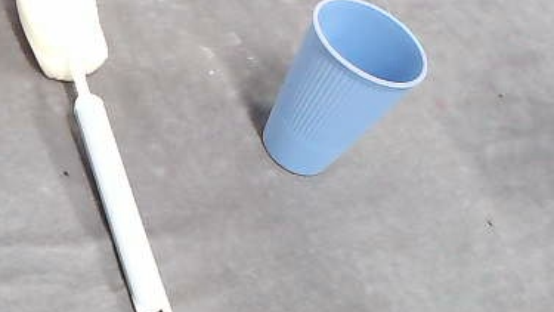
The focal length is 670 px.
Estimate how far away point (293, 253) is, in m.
0.456
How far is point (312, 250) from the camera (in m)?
0.464
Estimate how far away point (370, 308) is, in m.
0.453
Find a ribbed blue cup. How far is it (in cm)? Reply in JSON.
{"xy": [361, 73], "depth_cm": 41.3}
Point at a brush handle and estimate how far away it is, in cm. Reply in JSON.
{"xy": [151, 302], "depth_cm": 38.4}
